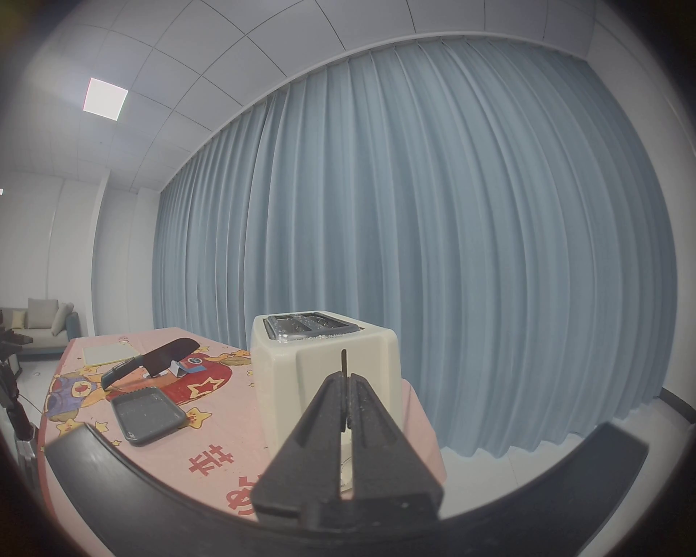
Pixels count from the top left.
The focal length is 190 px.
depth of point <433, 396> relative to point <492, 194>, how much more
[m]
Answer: 0.143 metres
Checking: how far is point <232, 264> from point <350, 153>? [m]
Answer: 1.113 metres
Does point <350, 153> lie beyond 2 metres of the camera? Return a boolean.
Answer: false
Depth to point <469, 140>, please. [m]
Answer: 0.632 metres
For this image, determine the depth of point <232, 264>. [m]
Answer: 1.281 metres
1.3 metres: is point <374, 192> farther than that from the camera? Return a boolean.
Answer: false
